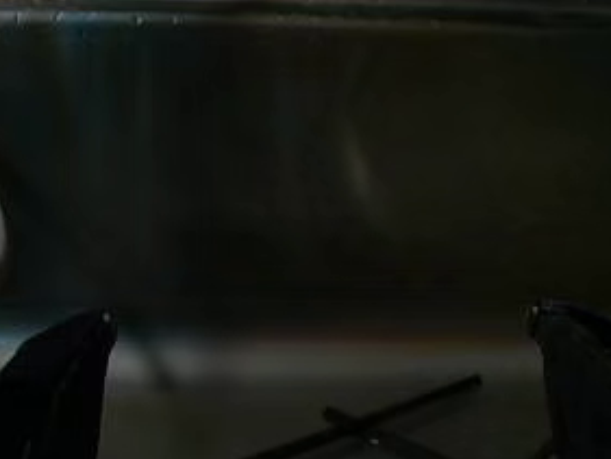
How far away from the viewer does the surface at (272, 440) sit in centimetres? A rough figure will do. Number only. 43
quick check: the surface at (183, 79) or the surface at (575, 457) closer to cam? surface at (575, 457)
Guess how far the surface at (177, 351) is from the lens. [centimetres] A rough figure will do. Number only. 45
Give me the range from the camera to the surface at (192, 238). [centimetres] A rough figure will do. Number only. 42
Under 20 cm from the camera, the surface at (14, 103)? nope
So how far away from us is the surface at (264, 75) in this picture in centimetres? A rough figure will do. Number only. 38
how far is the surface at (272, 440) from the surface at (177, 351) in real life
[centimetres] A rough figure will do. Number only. 7
